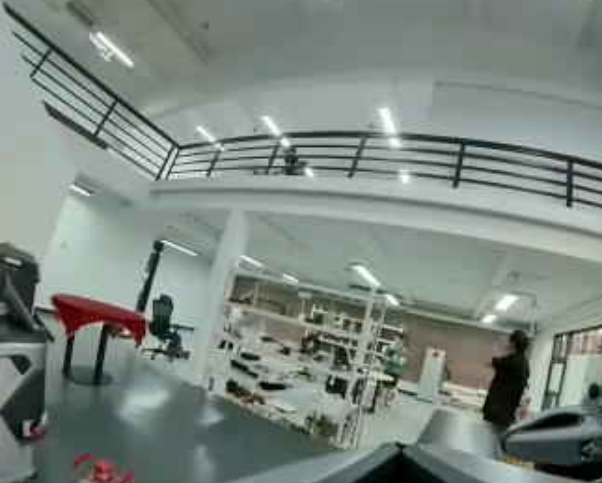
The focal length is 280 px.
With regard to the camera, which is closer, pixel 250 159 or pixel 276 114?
pixel 250 159

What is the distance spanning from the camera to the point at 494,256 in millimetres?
3132

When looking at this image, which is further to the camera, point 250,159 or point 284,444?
point 250,159

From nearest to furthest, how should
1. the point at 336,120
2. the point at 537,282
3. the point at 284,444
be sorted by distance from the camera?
the point at 284,444 < the point at 537,282 < the point at 336,120

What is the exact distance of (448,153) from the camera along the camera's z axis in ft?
10.00

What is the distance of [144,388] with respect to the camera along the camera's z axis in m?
2.95

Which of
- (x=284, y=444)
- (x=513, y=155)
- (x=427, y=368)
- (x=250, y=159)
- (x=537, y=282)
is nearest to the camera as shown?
(x=284, y=444)

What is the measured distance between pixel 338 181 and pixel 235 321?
2.19 metres

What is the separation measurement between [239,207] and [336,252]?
7.163 ft

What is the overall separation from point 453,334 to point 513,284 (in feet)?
8.34

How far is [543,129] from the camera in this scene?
9.144ft

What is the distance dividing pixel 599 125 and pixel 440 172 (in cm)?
244.4

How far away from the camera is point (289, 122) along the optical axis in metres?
7.54

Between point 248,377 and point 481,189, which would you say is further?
point 248,377

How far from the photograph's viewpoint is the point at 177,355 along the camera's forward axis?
18.876 ft

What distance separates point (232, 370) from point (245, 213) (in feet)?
6.59

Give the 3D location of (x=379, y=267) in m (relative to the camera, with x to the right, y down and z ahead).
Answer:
(1.375, 0.442, 4.957)

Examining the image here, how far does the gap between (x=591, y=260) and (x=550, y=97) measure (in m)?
2.67

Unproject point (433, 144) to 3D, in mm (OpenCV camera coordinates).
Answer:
(1546, -1278, 3278)

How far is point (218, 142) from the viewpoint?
519.5cm

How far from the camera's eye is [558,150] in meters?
2.59

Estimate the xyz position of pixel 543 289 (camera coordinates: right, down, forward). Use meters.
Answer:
(3.787, 0.608, 3.356)

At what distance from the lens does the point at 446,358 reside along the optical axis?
550.9 cm
